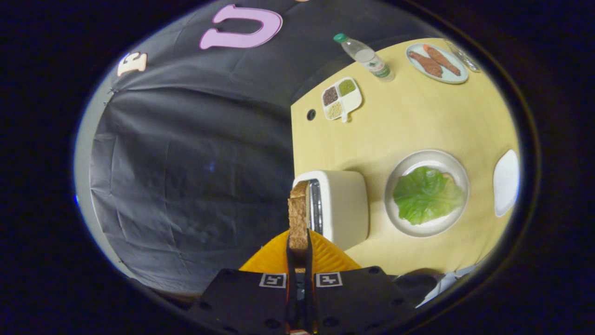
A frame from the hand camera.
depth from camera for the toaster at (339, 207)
29.6 cm
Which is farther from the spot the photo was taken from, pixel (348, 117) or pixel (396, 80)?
Pixel (348, 117)
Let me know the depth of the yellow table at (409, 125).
29.2 cm
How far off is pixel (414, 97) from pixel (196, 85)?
89.4 cm
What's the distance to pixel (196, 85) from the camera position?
49.7 cm
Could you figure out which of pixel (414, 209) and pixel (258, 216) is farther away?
Pixel (258, 216)
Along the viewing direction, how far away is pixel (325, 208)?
28.5 cm
